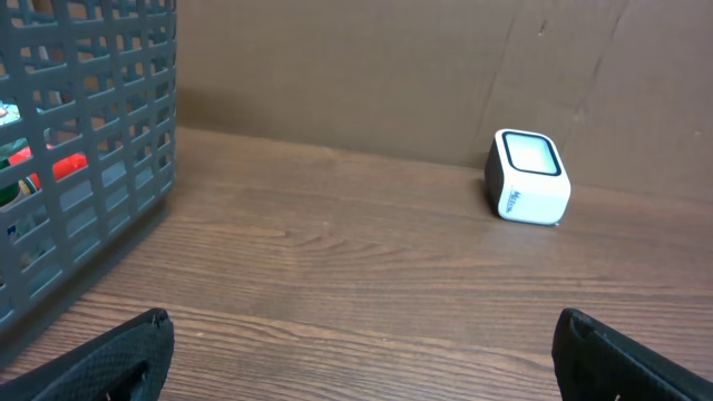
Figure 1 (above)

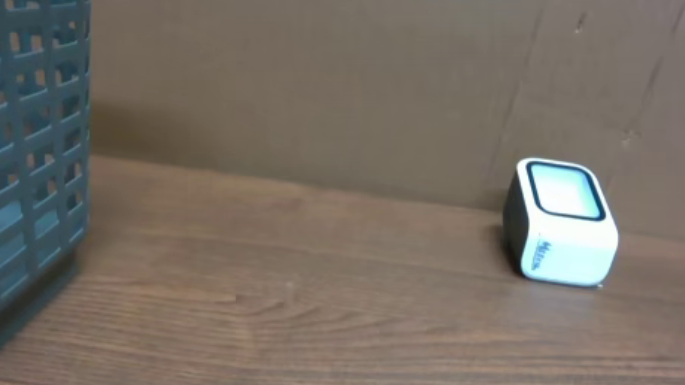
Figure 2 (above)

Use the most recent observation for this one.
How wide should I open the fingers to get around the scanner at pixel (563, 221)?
It measures about 11.6 centimetres.

